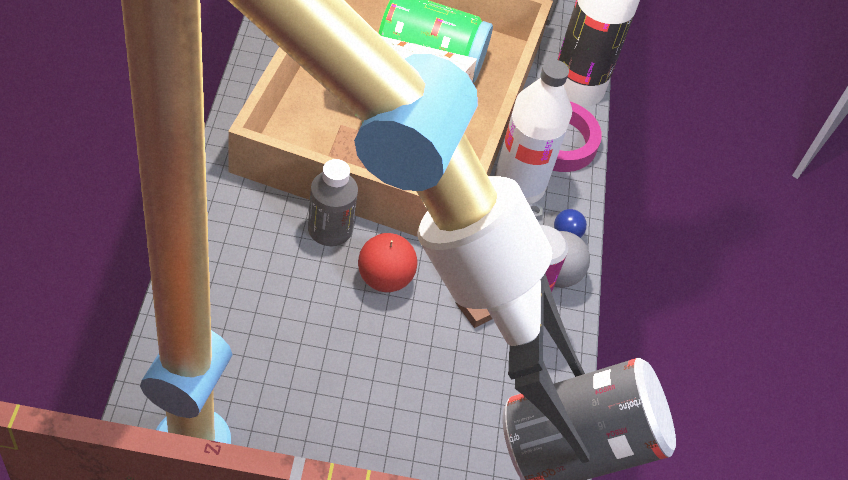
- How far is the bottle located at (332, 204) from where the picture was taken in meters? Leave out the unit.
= 1.3
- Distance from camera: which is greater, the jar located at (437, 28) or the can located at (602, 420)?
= jar
